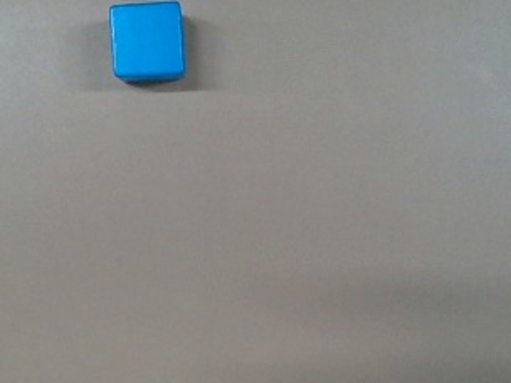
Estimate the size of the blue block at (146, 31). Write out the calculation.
Actual size ≈ 5.2 cm
Edge pixels: (144, 4), (150, 81)
Apparent size = √((150 - 144)² + (81 - 4)²) = 77 px
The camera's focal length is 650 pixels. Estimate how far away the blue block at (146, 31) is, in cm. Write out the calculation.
Distance from the camera = focal length × actual size / apparent size = 650 × 5.2 / 77 = 43.9 cm
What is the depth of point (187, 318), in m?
0.55
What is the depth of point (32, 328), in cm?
54.9
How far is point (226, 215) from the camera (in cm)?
52.8
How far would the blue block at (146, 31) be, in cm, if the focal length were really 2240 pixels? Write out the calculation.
Distance from the camera = focal length × actual size / apparent size = 2240 × 5.2 / 77 = 151.3 cm
